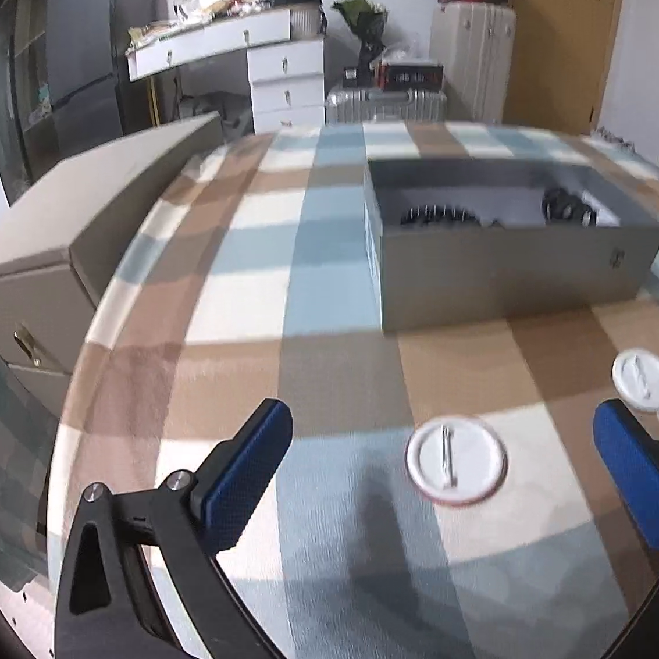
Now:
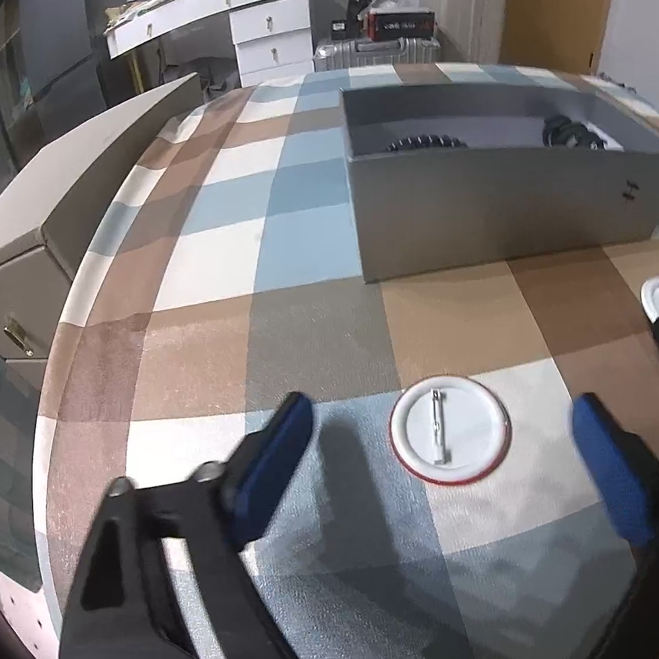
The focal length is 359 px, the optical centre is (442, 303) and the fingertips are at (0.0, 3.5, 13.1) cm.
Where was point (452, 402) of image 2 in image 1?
[459, 437]
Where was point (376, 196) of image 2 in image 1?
[398, 264]
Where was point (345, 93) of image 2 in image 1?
[370, 162]
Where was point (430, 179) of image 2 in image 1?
[445, 252]
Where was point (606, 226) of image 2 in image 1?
[595, 289]
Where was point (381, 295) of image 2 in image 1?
[397, 345]
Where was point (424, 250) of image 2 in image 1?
[436, 309]
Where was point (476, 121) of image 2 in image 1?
[483, 191]
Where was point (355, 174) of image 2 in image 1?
[383, 247]
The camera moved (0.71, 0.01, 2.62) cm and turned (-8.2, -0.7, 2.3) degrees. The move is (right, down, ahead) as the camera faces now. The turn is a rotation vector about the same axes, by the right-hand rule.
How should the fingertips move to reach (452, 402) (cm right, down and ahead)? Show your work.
In image 1: (459, 437)
Lens distortion: too large to triangulate
Estimated depth ≈ 12.9 cm
Right of the camera = (x − centre x) × depth / focal length = (452 − 442) × 12.9 / 359 = 0.4 cm
Down from the camera = (y − centre y) × depth / focal length = (402 − 303) × 12.9 / 359 = 3.6 cm
Offset = (right, down, depth) − fingertips = (0.4, 3.6, 12.9) − (0.0, 3.5, 13.1) = (0.4, 0.1, -0.2) cm
Between the fingers? yes
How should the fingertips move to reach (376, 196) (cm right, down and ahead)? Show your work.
In image 1: (398, 264)
Lens distortion: too large to triangulate
Estimated depth ≈ 13.1 cm
Right of the camera ≈ -2.5 cm
Down from the camera ≈ -4.1 cm
Offset = (right, down, depth) − fingertips = (-2.5, -4.1, 13.1) − (0.0, 3.5, 13.1) = (-2.5, -7.6, 0.0) cm
Between the fingers? no
